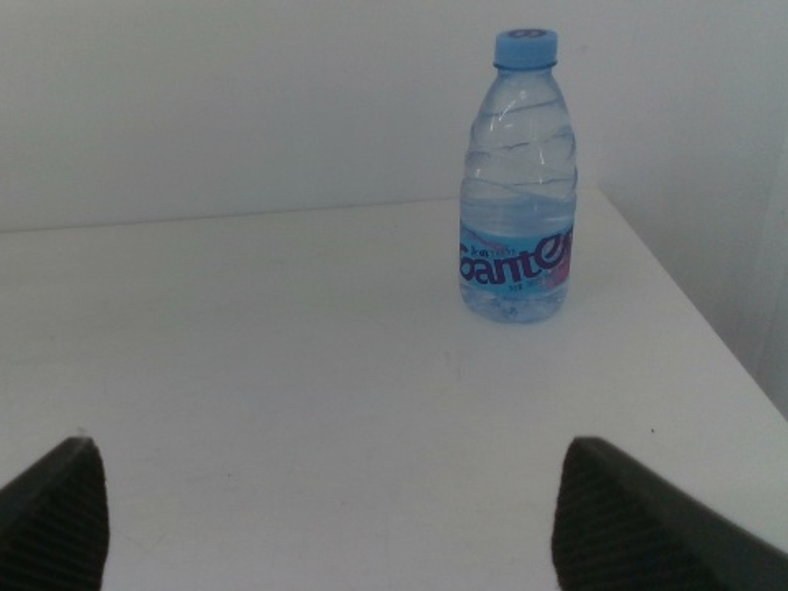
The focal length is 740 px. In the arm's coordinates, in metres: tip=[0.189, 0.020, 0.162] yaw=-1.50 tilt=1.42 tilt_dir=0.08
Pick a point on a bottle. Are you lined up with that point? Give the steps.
Bottle: pixel (519, 163)
Spot straight below the gripper: below the picture
Error right in the picture: about 0.112 m
Error up in the picture: about 0.299 m
Picture right, in the arm's axes = (cos(yaw), sin(yaw)) = (cos(-1.50), sin(-1.50)) = (0.071, -0.997)
Picture up, in the arm's axes = (-sin(yaw), cos(yaw)) = (0.997, 0.071)
Move = error right * picture right + error up * picture up = 0.112 * (0.071, -0.997) + 0.299 * (0.997, 0.071) = (0.306, -0.090) m
Target = tip + move = (0.189, 0.020) + (0.306, -0.090) = (0.495, -0.070) m
Length of the move = sqrt(0.306^2 + (-0.090)^2) = 0.319 m
Lined up (within 0.02 m)? 0.319 >= 0.02, so no
